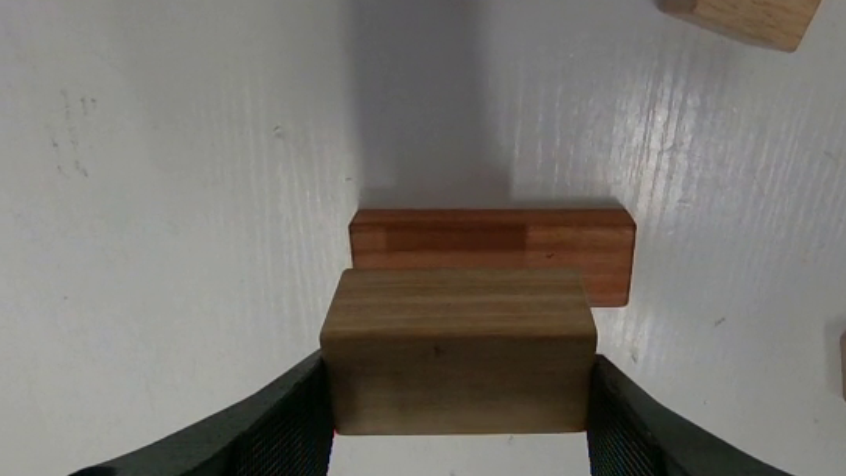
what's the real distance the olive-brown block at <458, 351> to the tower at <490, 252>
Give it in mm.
67
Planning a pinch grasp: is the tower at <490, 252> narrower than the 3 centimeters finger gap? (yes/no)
No
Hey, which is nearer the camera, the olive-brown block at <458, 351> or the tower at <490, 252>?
olive-brown block
